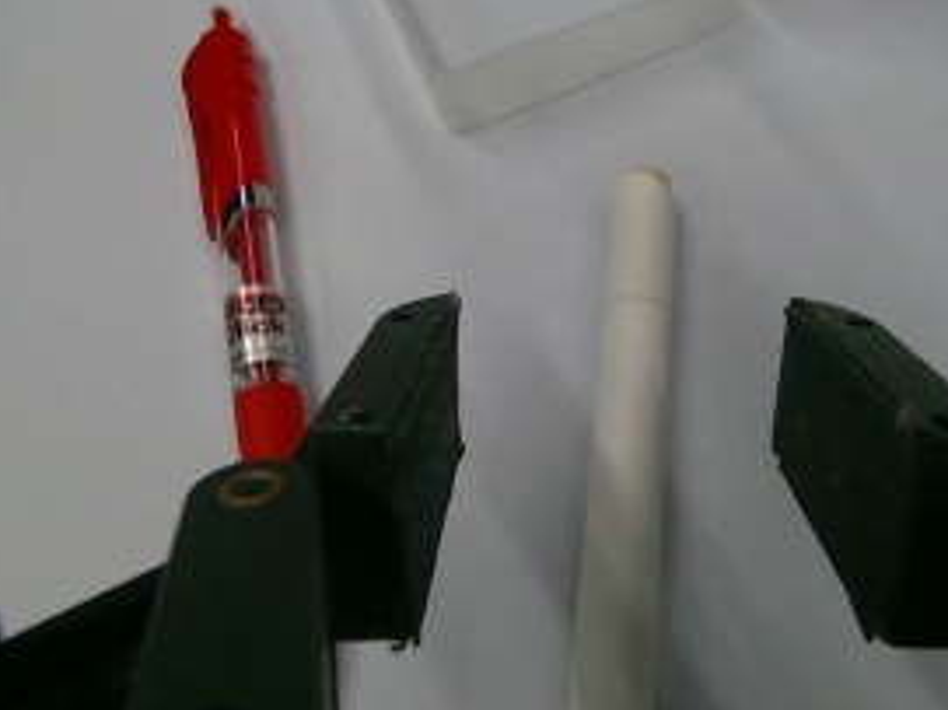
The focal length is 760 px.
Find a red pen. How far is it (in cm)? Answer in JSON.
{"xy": [218, 78], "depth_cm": 16.3}
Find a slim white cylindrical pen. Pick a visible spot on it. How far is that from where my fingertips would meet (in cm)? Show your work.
Where the fingertips would meet: at (604, 341), depth ≈ 11.2 cm
Slim white cylindrical pen: at (613, 641), depth ≈ 11.9 cm
Forward = object depth - fingertip depth = 11.9 - 11.2 = 0.7 cm
Right of the fingertips ≈ 0.2 cm
Down from the fingertips ≈ 4.7 cm
Distance = sqrt(forward^2 + right^2 + down^2) = sqrt(0.7^2 + 0.2^2 + 4.7^2) = 4.8 cm
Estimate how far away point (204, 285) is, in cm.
15.5
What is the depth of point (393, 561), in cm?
7.2
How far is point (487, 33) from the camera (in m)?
0.18
